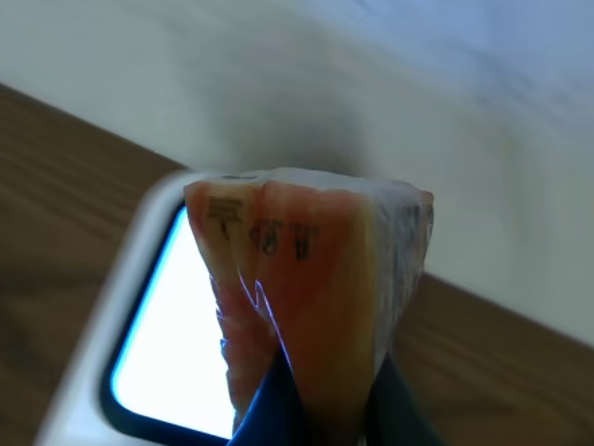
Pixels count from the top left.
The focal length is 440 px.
depth from camera for the spot at 114,150
In centimetres, please. 25.5 centimeters
Tell me if the spot at 531,68 is beyond 20 centimeters from the camera. Write 1 for yes and 0 for no. 0
depth from camera for the spot at 346,102
In centimetres, please. 19.9 centimeters
Length of the straight line joining the spot at 346,102 and the spot at 173,234 in centimetres? 9.9 centimeters
What depth would a depth sensor at the camera report for the spot at 173,234 in centimetres? 15.2 centimeters
Please determine how far apart the spot at 114,150 and the spot at 281,138 are. In centimetres, please. 10.0 centimeters
Let me know the depth of the spot at 343,372. In centimetres, please. 7.3 centimeters
For the log: distance between the spot at 531,68 and the spot at 343,372 in centimetres? 14.8 centimeters
